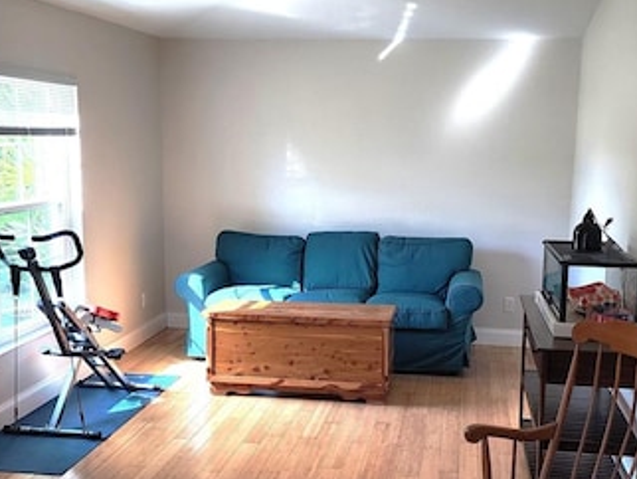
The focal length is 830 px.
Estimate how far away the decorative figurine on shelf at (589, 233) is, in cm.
341.6
